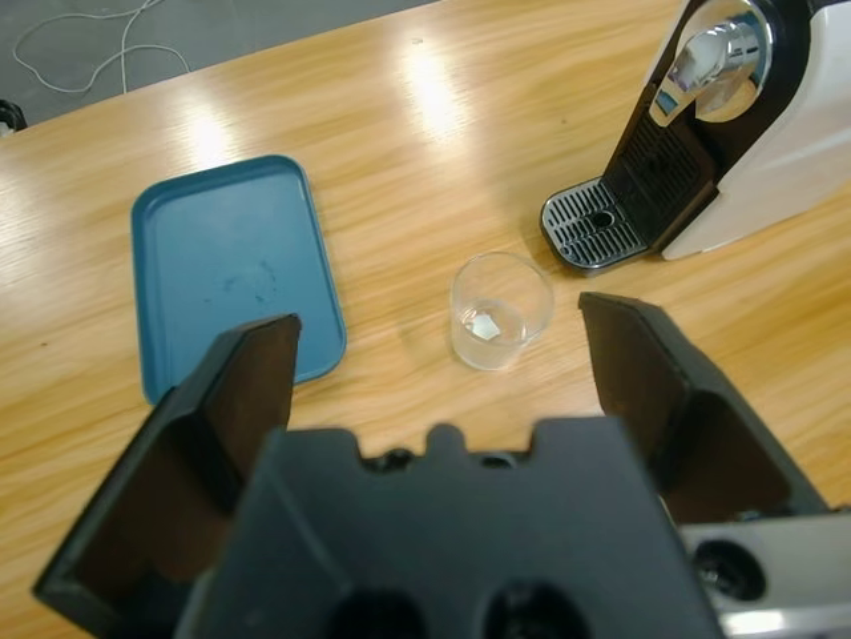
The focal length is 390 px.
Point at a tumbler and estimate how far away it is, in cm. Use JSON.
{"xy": [497, 312], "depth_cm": 35.3}
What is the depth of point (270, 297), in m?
0.360
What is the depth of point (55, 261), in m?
0.375
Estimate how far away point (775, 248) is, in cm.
36.9
